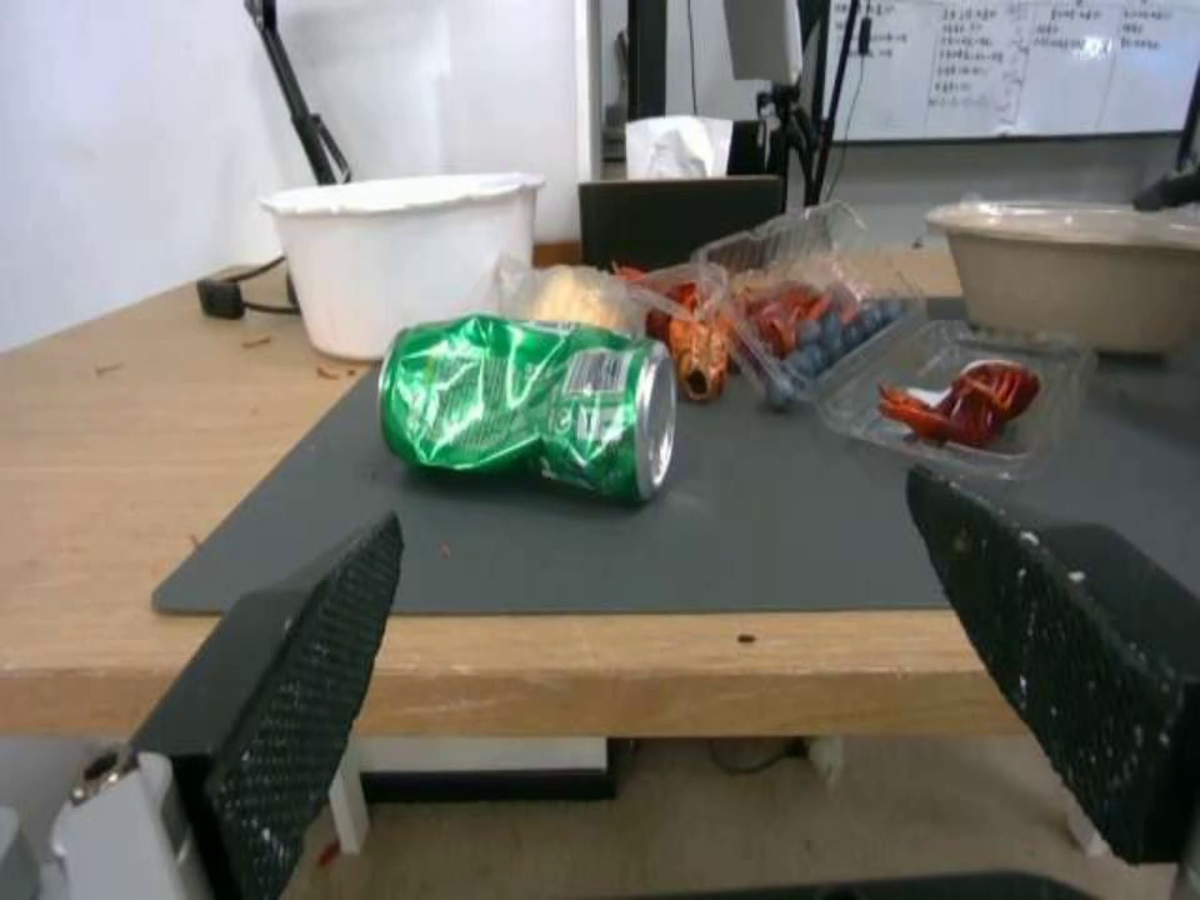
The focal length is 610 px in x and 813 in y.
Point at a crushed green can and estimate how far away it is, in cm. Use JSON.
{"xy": [533, 404], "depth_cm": 29.0}
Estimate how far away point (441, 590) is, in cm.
23.8
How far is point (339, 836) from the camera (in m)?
1.07
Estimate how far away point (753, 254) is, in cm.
40.2
